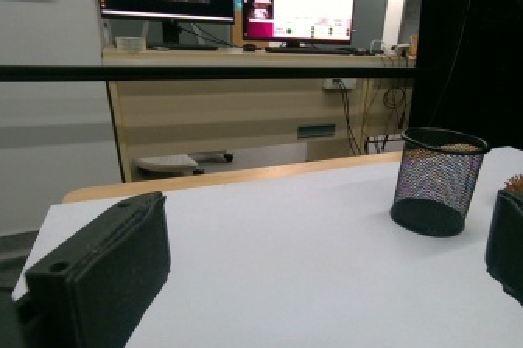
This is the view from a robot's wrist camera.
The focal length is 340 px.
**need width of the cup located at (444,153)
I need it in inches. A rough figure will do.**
3 in.

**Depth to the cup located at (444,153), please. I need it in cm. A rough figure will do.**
32 cm.

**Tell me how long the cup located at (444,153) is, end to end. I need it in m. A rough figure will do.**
0.12 m.

